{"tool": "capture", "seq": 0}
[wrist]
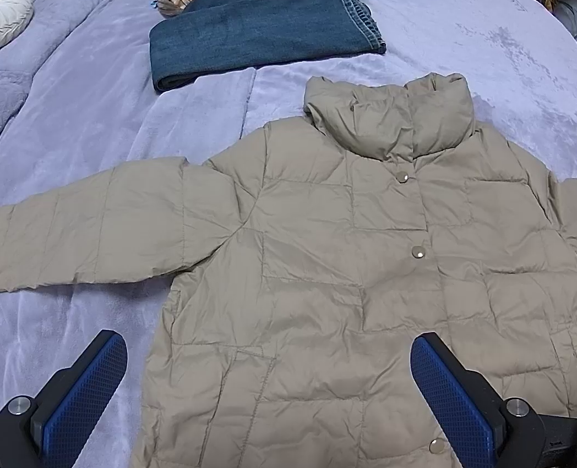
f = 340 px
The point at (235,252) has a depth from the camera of 14.0 in.
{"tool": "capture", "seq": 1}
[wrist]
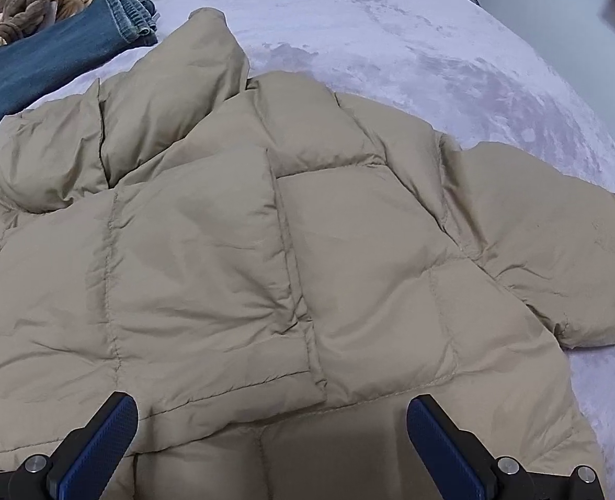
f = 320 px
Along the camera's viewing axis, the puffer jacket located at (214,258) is 5.7 in out.
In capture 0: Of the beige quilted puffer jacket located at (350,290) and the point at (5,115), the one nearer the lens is the beige quilted puffer jacket located at (350,290).
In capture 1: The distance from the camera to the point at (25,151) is 6.2 in.
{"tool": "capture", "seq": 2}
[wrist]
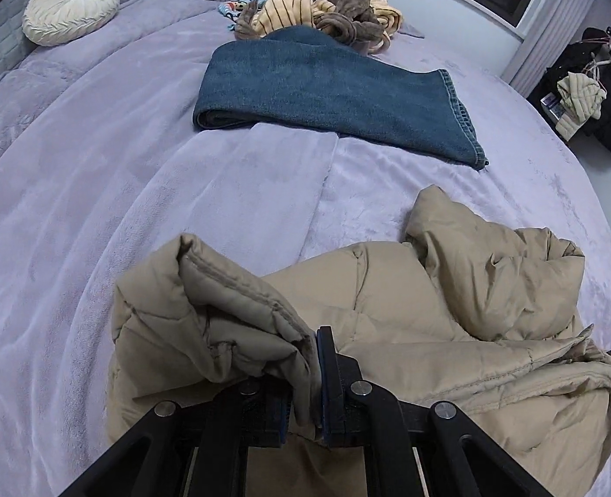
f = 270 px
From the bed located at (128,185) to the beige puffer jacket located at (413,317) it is 10.8 in.
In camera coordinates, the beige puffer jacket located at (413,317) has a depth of 7.3 in.
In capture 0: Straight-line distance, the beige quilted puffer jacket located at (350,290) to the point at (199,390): 7.0 in.
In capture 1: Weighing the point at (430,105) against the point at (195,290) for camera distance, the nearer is the point at (195,290).
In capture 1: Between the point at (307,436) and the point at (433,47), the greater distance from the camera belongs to the point at (433,47).
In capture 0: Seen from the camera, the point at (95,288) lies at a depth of 13.7 in.
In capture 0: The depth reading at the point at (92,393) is 3.1 in.
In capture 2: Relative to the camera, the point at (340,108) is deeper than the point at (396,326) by 5.6 in.
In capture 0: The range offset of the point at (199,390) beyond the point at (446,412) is 8.0 in.
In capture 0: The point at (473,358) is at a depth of 10.9 in.
